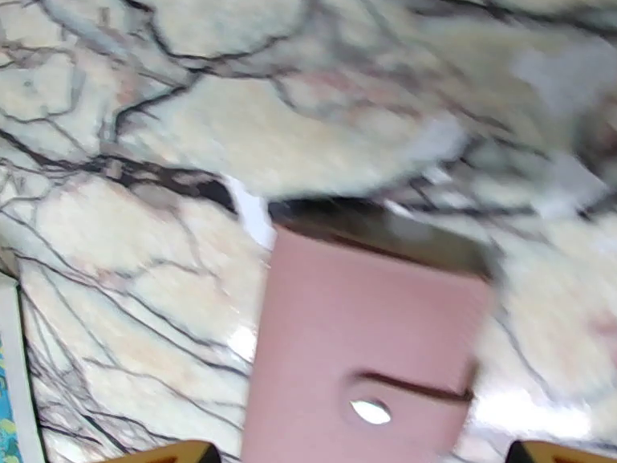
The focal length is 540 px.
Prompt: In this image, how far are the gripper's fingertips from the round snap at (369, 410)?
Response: 88 mm.

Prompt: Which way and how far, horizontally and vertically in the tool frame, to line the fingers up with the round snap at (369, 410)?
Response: 2 mm left and 69 mm down.

